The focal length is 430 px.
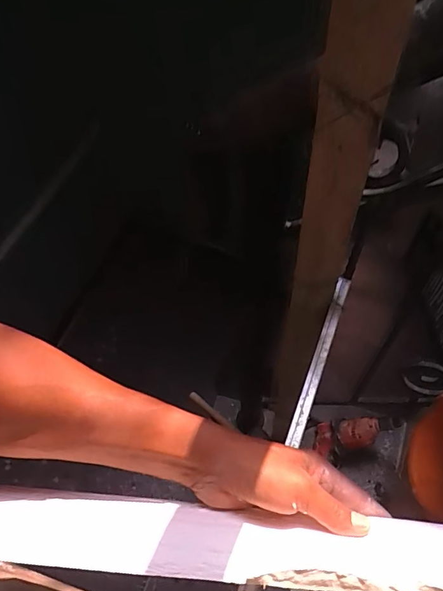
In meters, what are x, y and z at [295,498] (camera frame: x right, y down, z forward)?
(0.056, 0.154, 0.293)

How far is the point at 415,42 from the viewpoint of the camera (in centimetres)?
41.7

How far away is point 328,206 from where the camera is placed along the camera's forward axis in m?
0.510

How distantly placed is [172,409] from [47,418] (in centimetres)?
9.0

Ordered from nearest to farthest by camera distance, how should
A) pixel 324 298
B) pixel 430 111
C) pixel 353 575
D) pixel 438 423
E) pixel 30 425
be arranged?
pixel 353 575 < pixel 30 425 < pixel 430 111 < pixel 324 298 < pixel 438 423

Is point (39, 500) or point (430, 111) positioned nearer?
point (39, 500)

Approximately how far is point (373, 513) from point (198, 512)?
14.7 centimetres

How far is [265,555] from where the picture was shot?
283mm

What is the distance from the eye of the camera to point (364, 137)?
0.443m

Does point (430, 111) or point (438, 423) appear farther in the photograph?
point (438, 423)

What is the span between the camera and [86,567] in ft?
0.949

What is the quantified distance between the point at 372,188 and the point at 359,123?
0.137m

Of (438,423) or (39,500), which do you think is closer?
(39,500)

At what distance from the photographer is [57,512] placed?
12.95 inches

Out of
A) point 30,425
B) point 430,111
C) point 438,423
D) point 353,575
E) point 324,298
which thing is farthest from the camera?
point 438,423

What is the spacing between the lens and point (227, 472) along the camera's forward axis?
1.007 feet

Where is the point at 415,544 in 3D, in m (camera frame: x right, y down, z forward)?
(0.153, 0.196, 0.290)

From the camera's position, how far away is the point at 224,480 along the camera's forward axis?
12.19 inches

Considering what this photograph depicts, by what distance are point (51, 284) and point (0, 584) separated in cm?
47.8

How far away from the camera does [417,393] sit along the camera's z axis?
2.756 feet

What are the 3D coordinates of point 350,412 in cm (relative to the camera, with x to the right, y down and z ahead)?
(31.6, 29.3, 98.6)

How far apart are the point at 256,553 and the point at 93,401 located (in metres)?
0.167

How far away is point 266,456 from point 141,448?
0.317 feet
